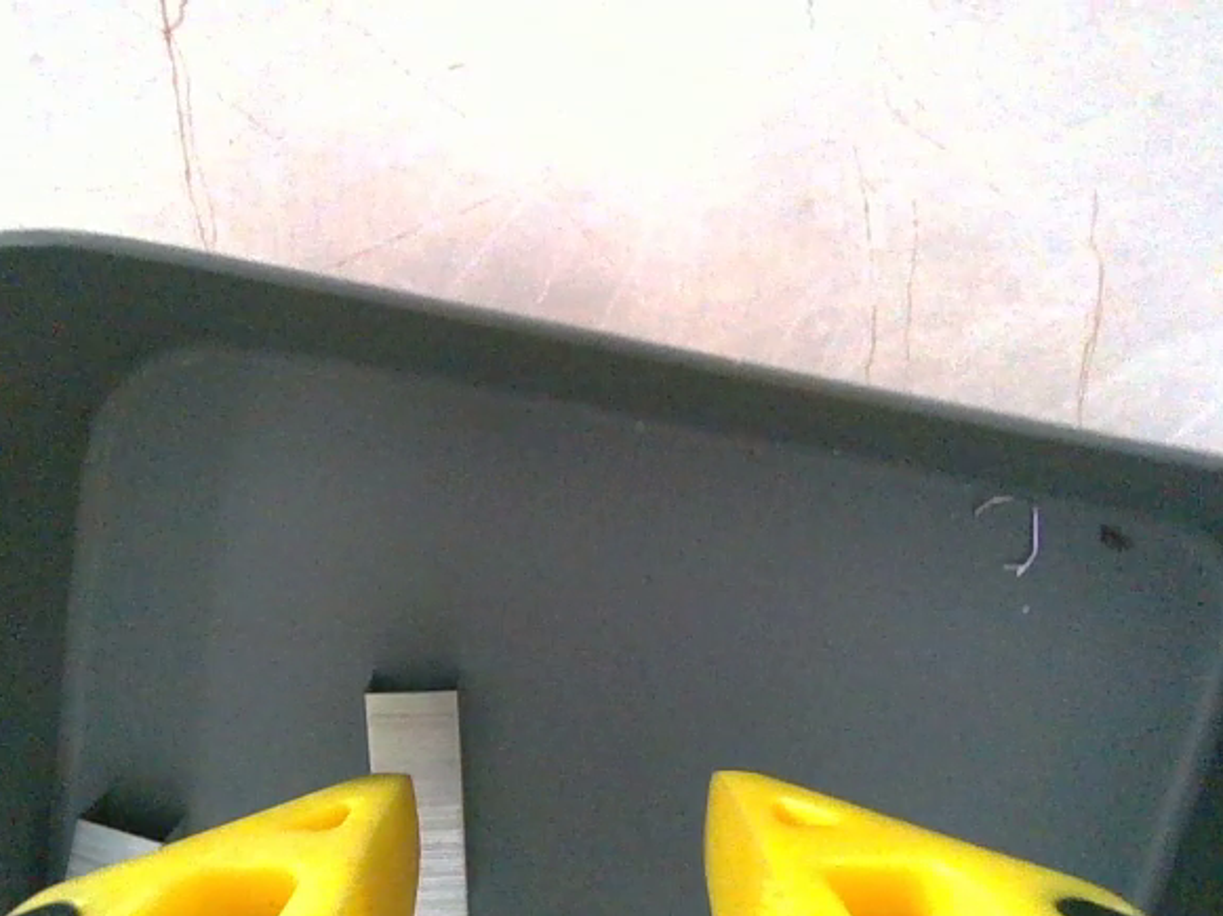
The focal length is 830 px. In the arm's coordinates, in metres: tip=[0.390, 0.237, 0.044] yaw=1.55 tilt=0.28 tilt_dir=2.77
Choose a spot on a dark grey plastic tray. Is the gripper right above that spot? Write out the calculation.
Dark grey plastic tray: pixel (201, 493)
Going straight down, the gripper lands at: (541, 718)
Offset right in the picture ≈ -0.046 m
Offset up in the picture ≈ 0.034 m
Picture right, in the arm's axes = (cos(yaw), sin(yaw)) = (cos(1.55), sin(1.55)) = (0.021, 1.000)
Picture up, in the arm's axes = (-sin(yaw), cos(yaw)) = (-1.000, 0.021)
Move = offset right × picture right + offset up × picture up = -0.046 × (0.021, 1.000) + 0.034 × (-1.000, 0.021) = (-0.035, -0.045) m
New position = tip + move = (0.390, 0.237) + (-0.035, -0.045) = (0.355, 0.192) m
Length of the move = √((-0.035)² + (-0.045)²) = 0.057 m
Lined up (within 0.02 m)? 0.057 ≥ 0.02, so no
